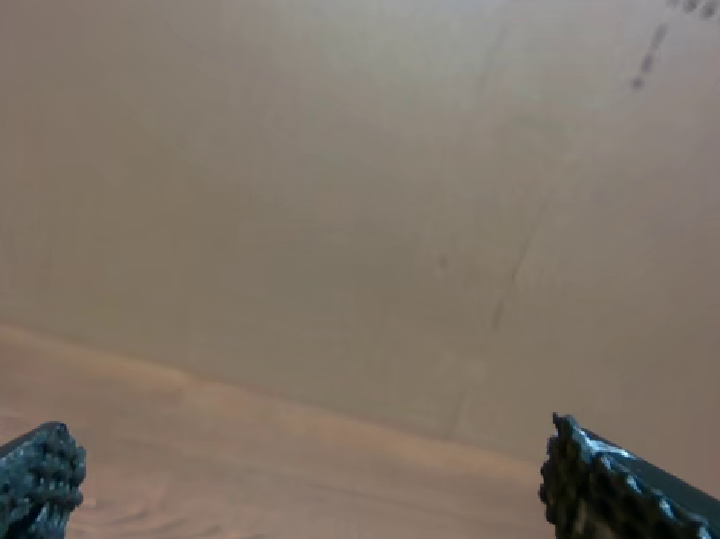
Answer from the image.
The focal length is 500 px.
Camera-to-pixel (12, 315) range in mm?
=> around 583 millimetres
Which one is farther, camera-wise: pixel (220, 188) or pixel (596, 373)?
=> pixel (596, 373)
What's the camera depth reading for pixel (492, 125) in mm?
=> around 635 millimetres
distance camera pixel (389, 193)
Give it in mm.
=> around 632 millimetres
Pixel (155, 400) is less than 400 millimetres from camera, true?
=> no
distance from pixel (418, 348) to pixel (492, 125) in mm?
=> around 303 millimetres
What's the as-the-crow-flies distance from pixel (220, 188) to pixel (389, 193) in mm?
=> around 209 millimetres
